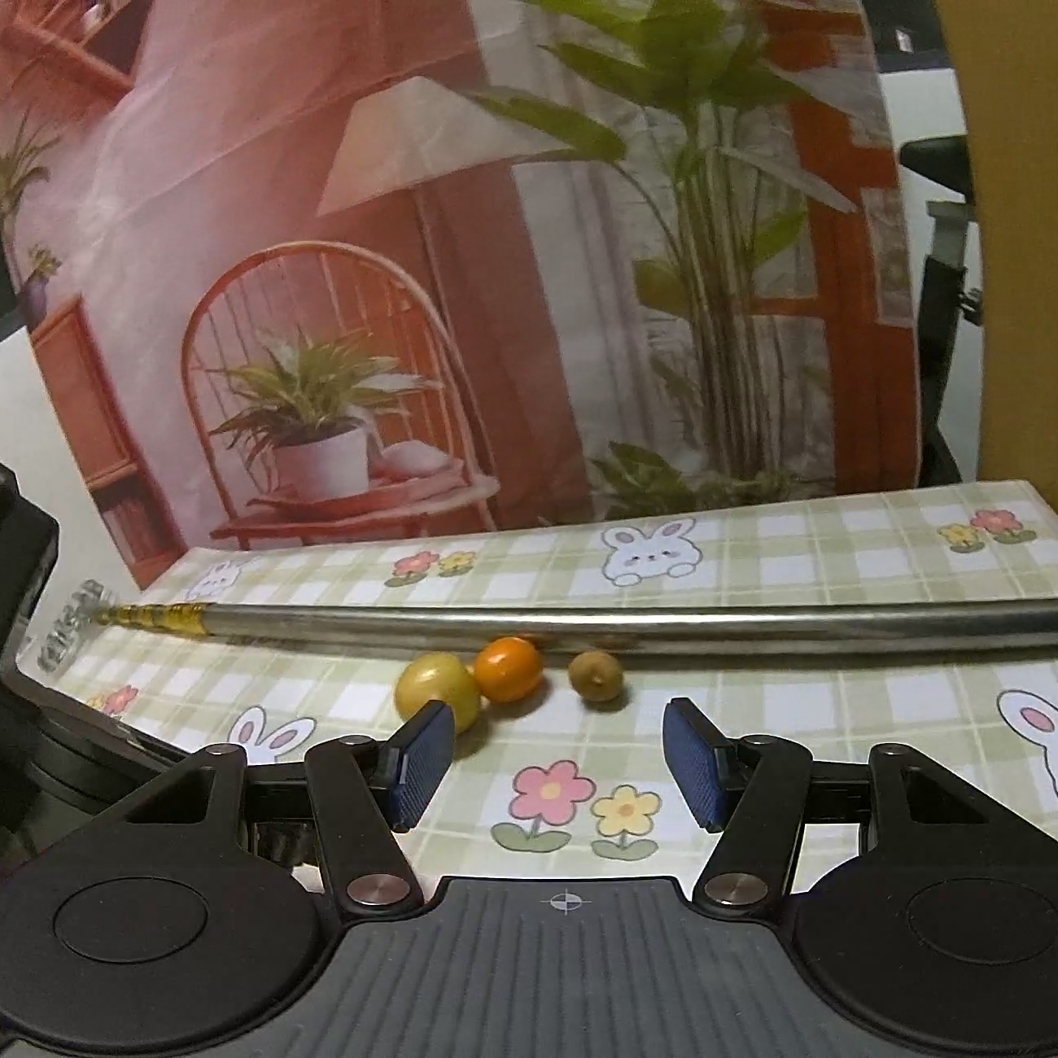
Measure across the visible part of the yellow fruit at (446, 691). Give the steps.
Real size ≈ 4.5 cm
Endpoints: (398, 679), (480, 700)
Size in pixels = √((480 − 398)² + (700 − 679)²) = 85 px
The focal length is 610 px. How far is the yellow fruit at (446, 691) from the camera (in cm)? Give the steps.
Distance from the camera = focal length × real size ÷ size in pixels = 610 × 4.5 ÷ 85 = 32.3 cm
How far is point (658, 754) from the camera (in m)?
0.280
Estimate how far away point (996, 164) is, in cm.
27.9
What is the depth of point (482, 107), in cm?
46.4
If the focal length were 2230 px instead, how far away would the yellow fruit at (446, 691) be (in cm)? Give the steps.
Distance from the camera = focal length × real size ÷ size in pixels = 2230 × 4.5 ÷ 85 = 118.1 cm
